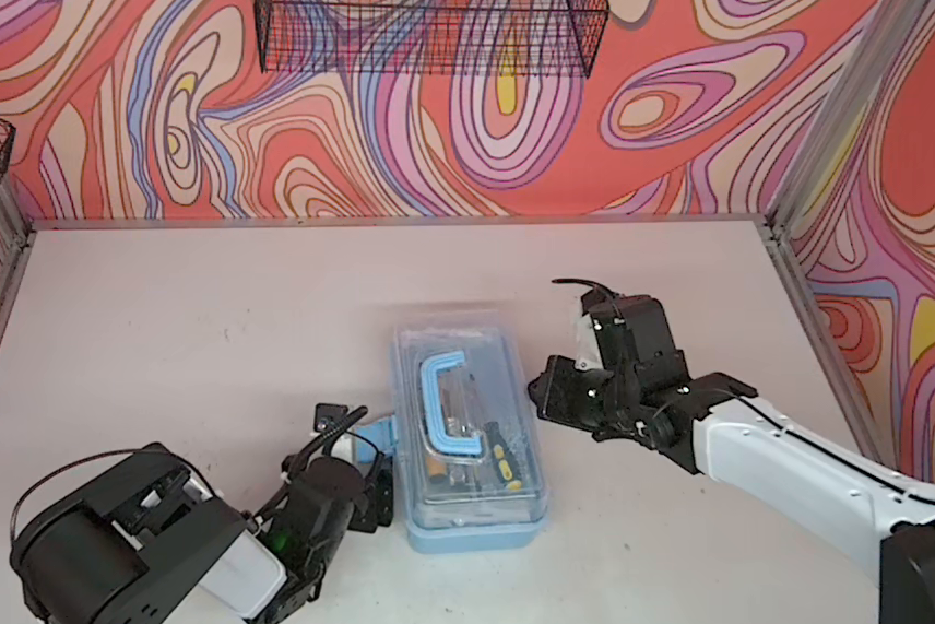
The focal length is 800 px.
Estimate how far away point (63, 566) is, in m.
0.497
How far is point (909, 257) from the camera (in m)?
0.991
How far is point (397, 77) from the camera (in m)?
1.107
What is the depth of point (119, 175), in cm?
121.2
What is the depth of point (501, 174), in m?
1.223
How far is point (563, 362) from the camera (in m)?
0.814
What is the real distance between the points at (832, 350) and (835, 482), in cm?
71.8
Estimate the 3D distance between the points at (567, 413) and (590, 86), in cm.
52.2
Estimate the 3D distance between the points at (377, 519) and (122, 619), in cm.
41.9
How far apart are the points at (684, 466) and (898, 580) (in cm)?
20.4
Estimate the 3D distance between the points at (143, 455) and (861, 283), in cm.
99.4
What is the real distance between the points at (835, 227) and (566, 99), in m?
0.437
